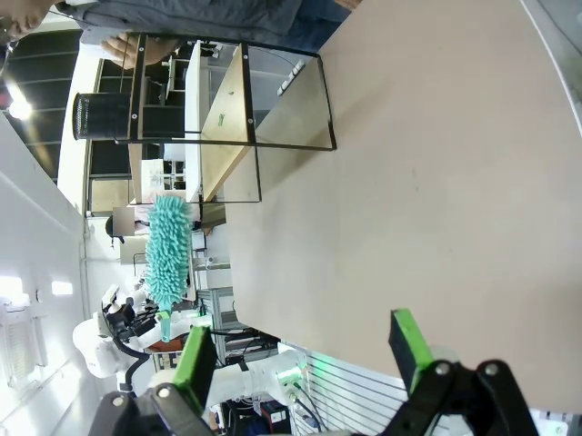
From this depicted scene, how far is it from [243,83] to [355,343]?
481mm

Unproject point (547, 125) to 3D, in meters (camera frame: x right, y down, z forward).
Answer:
(0.238, -0.092, 0.226)

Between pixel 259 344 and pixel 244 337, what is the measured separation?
0.512ft

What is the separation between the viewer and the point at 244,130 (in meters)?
0.50

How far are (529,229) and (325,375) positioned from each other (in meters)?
0.80

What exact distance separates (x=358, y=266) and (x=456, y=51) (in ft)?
1.15

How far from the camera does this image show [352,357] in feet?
1.78

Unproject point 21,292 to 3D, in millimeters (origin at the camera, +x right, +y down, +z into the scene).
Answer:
(-2597, 646, 2319)

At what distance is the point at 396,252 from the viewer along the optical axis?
1.432 ft

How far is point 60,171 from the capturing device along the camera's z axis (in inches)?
175.44

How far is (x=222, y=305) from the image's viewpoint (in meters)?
2.56

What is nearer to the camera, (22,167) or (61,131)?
(22,167)

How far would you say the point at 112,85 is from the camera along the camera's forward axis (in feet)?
16.16

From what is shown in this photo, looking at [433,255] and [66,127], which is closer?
[433,255]

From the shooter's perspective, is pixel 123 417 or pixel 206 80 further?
pixel 206 80

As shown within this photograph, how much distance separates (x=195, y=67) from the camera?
2155mm

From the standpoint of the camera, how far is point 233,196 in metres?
1.17

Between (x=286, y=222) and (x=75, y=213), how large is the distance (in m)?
5.23

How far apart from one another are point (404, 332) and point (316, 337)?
57.0 centimetres

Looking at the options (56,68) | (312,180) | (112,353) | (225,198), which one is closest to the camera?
(312,180)

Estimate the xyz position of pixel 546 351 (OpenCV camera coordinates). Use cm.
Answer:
(24.9, 12.4, 23.0)

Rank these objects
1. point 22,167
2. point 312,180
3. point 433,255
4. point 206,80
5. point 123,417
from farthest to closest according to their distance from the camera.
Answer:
point 22,167 → point 206,80 → point 312,180 → point 433,255 → point 123,417

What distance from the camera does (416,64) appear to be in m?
0.37
